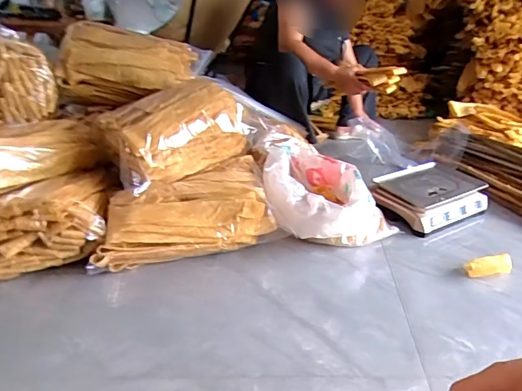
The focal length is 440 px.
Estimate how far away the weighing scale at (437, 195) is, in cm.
151.5
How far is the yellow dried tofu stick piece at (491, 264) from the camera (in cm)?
116.6
